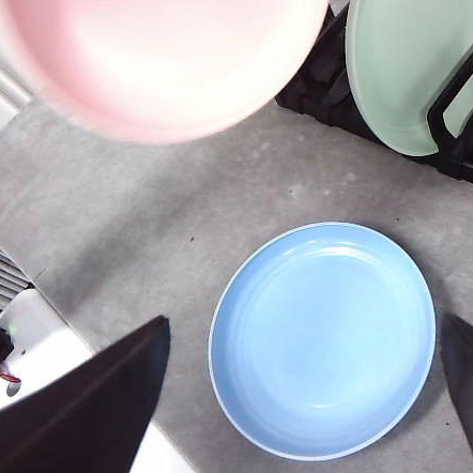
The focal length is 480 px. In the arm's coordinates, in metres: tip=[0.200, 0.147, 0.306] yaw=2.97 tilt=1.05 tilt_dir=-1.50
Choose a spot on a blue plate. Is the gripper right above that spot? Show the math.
Blue plate: pixel (324, 338)
Where the gripper would land: below the picture
Error right in the picture ≈ -0.089 m
Error up in the picture ≈ 0.107 m
Picture right, in the arm's axes = (cos(yaw), sin(yaw)) = (cos(2.97), sin(2.97)) = (-0.985, 0.171)
Picture up, in the arm's axes = (-sin(yaw), cos(yaw)) = (-0.171, -0.985)
Move = error right × picture right + error up × picture up = -0.089 × (-0.985, 0.171) + 0.107 × (-0.171, -0.985) = (0.069, -0.121) m
Goal = tip + move = (0.200, 0.147) + (0.069, -0.121) = (0.269, 0.026) m
Length of the move = √(0.069² + (-0.121)²) = 0.139 m
Lined up (within 0.02 m)? 0.139 ≥ 0.02, so no
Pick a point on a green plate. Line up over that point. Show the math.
Green plate: pixel (426, 46)
Where the gripper would land: below the picture
Error right in the picture ≈ 0.043 m
Error up in the picture ≈ 0.330 m
Picture right, in the arm's axes = (cos(yaw), sin(yaw)) = (cos(2.97), sin(2.97)) = (-0.985, 0.171)
Picture up, in the arm's axes = (-sin(yaw), cos(yaw)) = (-0.171, -0.985)
Move = error right × picture right + error up × picture up = 0.043 × (-0.985, 0.171) + 0.330 × (-0.171, -0.985) = (-0.099, -0.318) m
Goal = tip + move = (0.200, 0.147) + (-0.099, -0.318) = (0.101, -0.171) m
Length of the move = √((-0.099)² + (-0.318)²) = 0.333 m
Already lined up (within 0.02 m)? 0.333 ≥ 0.02, so no
